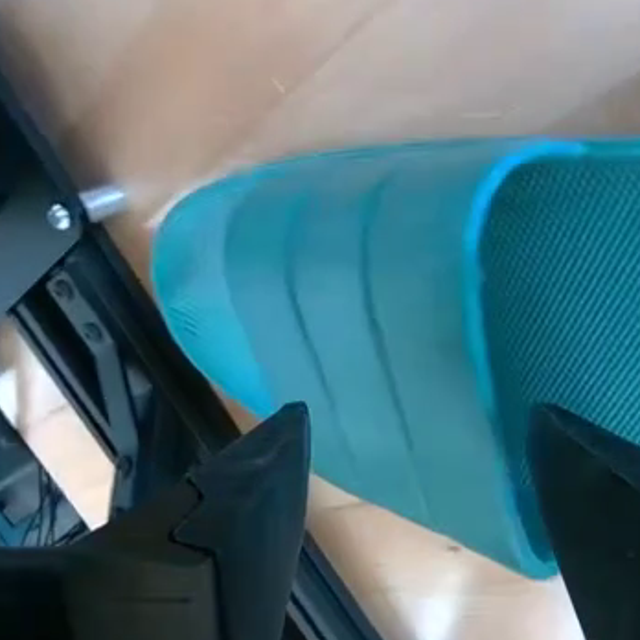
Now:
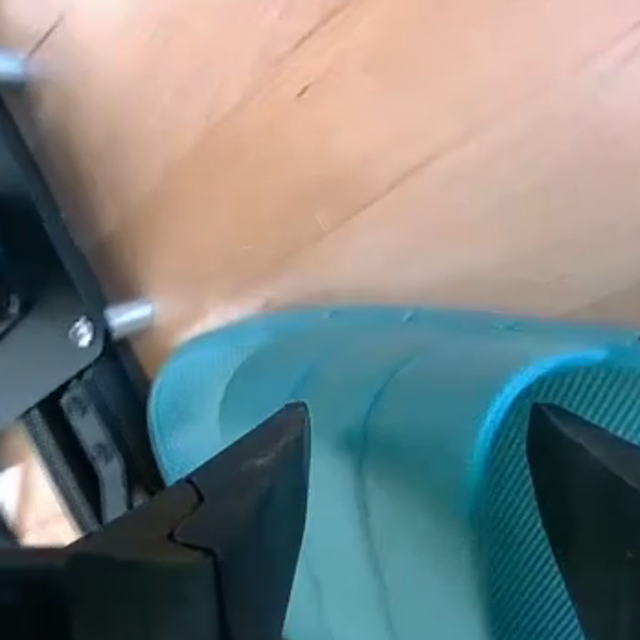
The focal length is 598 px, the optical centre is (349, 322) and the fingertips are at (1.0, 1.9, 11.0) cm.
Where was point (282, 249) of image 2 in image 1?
[243, 118]
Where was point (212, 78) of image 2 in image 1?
out of view
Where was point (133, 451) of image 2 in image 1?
[122, 329]
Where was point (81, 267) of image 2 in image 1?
[51, 155]
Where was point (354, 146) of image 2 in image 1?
[303, 3]
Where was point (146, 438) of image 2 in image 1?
[144, 305]
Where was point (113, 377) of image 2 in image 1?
[93, 261]
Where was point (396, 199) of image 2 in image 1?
[348, 54]
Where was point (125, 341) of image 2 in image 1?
[102, 225]
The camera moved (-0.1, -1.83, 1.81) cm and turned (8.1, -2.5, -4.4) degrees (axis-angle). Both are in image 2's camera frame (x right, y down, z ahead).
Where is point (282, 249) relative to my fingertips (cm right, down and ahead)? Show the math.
Same point in image 1: (243, 118)
Lens distortion: small
With the camera's turn undone = (243, 118) rotated by (-8.1, 2.5, 4.4) degrees = (285, 203)
Disparity in y = 203 - 249 = -46 px
Pixels from centre = 203 - 322 = -119 px
Depth = (focal length * move down - pixels from centre * move ahead) / disparity = (598 * (-1.83) - (-119) * 1.81) / (-46) = (-1094.34 - (-215.39)) / (-46) = -878.95 / (-46) = 19.1 cm
Right of the camera = (x - centre x) * depth / focal length = (282 - 349) * 19.1 / 598 = -2.1 cm
Down from the camera = (y - centre y) * depth / focal length = (249 - 322) * 19.1 / 598 = -2.3 cm
From the fingertips = (right, down, depth) - fingertips = (-2.1, -2.3, 19.1) - (1.0, 1.9, 11.0) = (-3.1, -4.2, 8.1) cm
Between the fingers? no
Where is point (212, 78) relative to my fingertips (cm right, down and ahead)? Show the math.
Same point in image 1: out of view, so can't triangulate
Estimated depth ≈ 18.1 cm
Right of the camera = (x - centre x) * depth / focal length = (212 - 349) * 18.1 / 598 = -4.1 cm
Down from the camera = (y - centre y) * depth / focal length = (78 - 322) * 18.1 / 598 = -7.4 cm
From the fingertips = (right, down, depth) - fingertips = (-4.1, -7.4, 18.1) - (1.0, 1.9, 11.0) = (-5.1, -9.3, 7.1) cm
Between the fingers? no
